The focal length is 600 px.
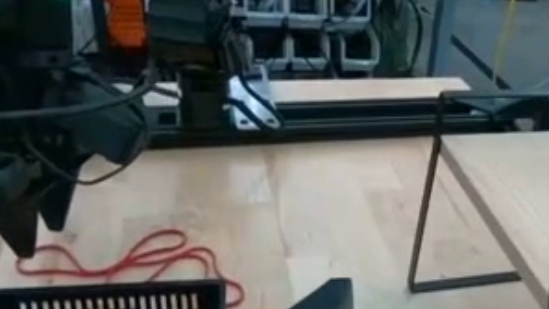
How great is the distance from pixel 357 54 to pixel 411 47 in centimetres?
46.6

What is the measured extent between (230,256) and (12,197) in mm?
193

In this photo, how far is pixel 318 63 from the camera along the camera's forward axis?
2.349 m

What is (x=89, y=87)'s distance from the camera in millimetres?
457

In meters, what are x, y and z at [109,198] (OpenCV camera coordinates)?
(-0.156, 0.045, 0.621)

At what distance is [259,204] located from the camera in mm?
611

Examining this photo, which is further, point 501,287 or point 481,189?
point 501,287

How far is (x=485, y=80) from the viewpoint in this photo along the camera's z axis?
114.29 inches

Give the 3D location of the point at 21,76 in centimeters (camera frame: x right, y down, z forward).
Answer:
(-15.9, -4.8, 42.6)

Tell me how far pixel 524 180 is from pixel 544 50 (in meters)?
3.115

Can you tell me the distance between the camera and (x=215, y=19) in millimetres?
645

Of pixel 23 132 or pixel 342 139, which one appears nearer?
pixel 23 132

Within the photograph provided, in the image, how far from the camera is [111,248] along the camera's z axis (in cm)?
55.4

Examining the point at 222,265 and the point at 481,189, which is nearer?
the point at 481,189

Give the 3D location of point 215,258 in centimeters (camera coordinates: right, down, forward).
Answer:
(-4.9, 9.1, 53.9)

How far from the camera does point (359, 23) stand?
2319mm

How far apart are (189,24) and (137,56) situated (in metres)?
2.066

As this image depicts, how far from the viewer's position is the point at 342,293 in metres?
0.096

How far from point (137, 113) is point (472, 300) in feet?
0.994

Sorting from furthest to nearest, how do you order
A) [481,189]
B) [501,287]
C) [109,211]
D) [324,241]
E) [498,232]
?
[109,211] → [324,241] → [501,287] → [481,189] → [498,232]

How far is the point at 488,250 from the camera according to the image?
53.4 centimetres

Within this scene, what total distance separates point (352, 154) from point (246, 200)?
5.83 inches

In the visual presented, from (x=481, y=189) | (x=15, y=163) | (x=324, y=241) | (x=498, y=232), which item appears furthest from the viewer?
(x=324, y=241)
